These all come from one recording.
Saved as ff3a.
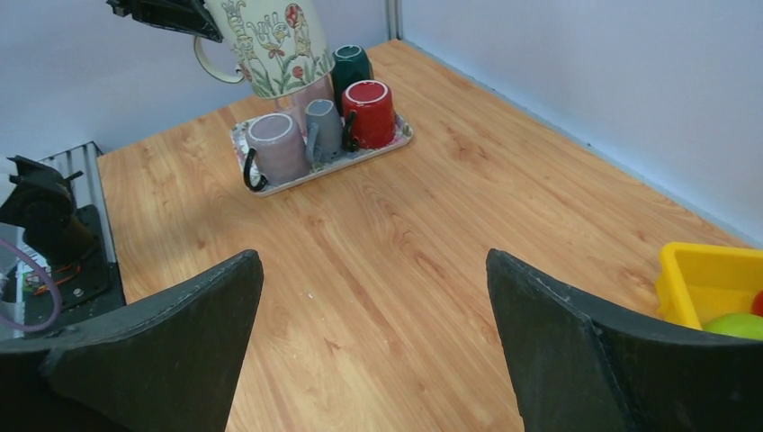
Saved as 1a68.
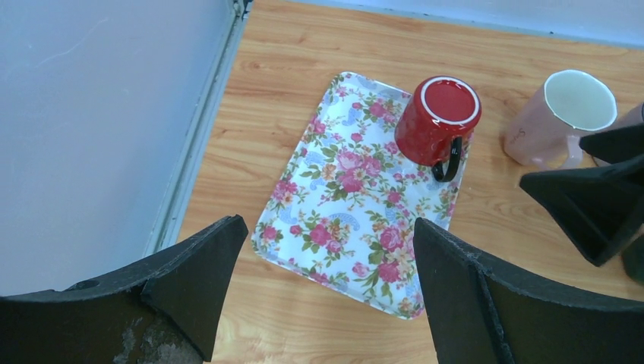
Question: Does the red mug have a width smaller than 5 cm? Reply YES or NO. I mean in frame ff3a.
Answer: NO

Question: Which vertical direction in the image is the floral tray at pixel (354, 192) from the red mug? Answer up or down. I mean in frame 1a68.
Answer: down

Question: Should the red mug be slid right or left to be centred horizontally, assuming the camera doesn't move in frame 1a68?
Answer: left

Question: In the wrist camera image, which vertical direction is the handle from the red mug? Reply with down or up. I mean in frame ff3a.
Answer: down

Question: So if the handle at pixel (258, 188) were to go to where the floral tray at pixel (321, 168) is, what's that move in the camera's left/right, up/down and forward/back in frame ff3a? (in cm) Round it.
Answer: right by 10 cm, up by 3 cm and forward by 3 cm

